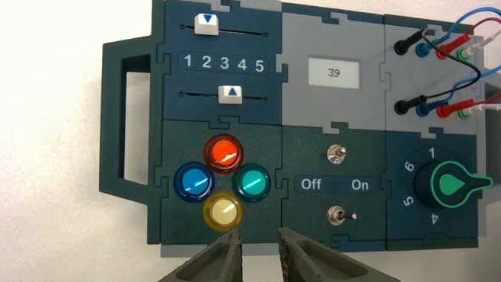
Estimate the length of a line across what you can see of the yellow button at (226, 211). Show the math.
Actual size ≈ 3.2 cm
Endpoints: (203, 211), (243, 211)
Size in the image = 243 − 203 = 40 px
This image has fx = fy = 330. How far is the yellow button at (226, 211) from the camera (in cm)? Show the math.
Distance from the camera = focal length × actual size / size in the image = 330 × 3.2 / 40 = 26.4 cm
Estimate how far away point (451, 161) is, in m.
0.316
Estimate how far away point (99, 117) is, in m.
0.335
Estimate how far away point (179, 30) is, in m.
0.270
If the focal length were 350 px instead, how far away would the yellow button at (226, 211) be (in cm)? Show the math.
Distance from the camera = focal length × actual size / size in the image = 350 × 3.2 / 40 = 28.0 cm
